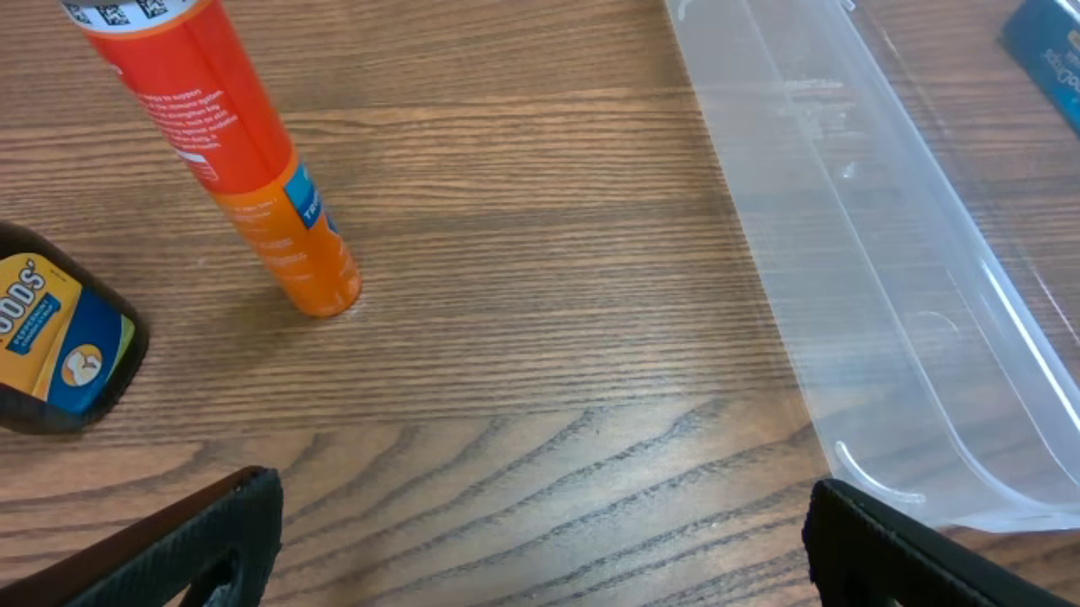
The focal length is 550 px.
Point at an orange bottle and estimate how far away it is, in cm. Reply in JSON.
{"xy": [166, 41], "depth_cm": 11.9}
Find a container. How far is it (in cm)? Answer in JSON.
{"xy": [898, 145], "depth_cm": 26.0}
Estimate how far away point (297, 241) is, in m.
0.176
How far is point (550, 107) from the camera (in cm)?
26.9
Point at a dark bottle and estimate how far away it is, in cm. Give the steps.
Location: (73, 329)
Edges: (74, 263), (74, 430)
Apparent size = 430 - 263 = 167 px
Real size ≈ 5.7 cm
Depth = focal length · real size / apparent size = 550 · 5.7 / 167 = 18.8 cm
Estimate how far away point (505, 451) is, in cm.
19.0
